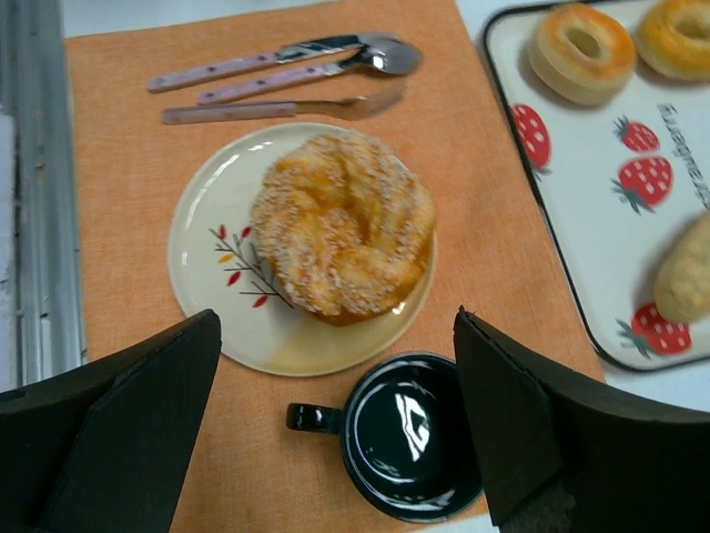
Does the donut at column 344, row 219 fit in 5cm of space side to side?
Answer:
No.
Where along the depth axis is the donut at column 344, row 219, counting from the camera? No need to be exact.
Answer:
Roughly 30cm from the viewpoint.
